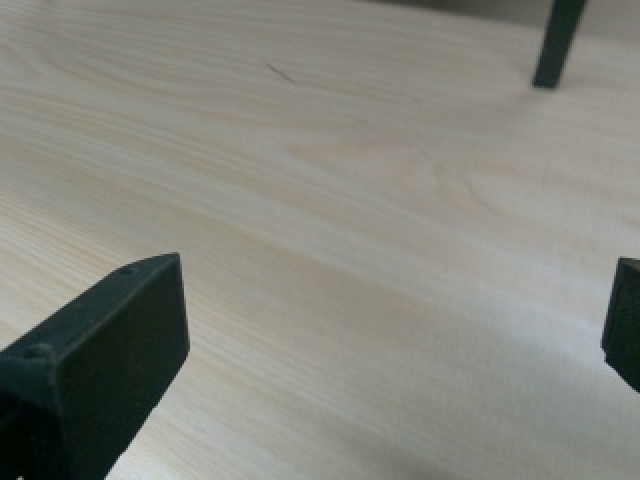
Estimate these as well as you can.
Looking through the camera, the surface at x=549, y=405 is about 8 inches away.
Of the surface at x=301, y=257 and the surface at x=119, y=149, the one farther from the camera is the surface at x=119, y=149.
In camera coordinates, the surface at x=181, y=161 has a depth of 13 inches.
The picture puts the surface at x=579, y=299 at a depth of 9 inches.
Between the surface at x=315, y=391 and the surface at x=315, y=233, the object deeper in the scene is the surface at x=315, y=233.
